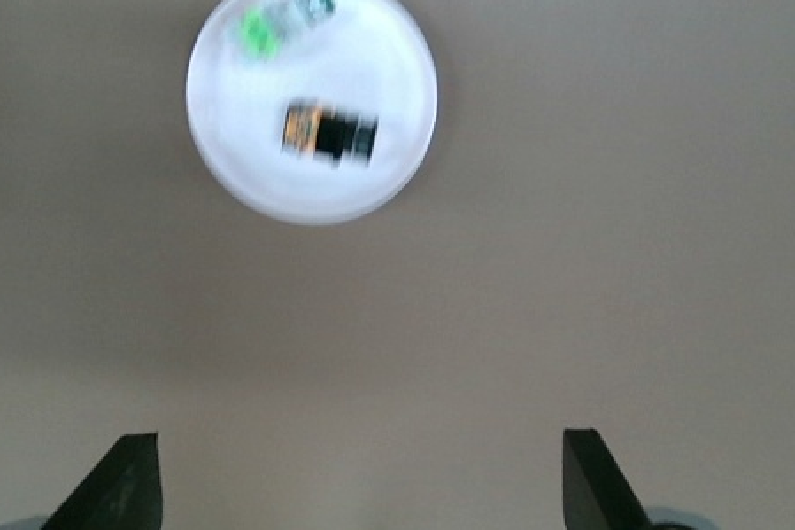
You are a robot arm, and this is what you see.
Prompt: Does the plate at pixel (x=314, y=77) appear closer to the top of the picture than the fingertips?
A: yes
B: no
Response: A

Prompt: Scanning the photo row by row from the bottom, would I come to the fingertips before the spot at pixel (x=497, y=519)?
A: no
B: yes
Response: A

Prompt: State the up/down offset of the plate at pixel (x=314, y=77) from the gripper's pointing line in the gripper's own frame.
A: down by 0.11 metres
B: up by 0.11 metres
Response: B

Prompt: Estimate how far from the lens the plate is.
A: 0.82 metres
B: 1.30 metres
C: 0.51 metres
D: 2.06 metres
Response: C

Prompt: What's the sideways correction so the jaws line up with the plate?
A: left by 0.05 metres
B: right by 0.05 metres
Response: A

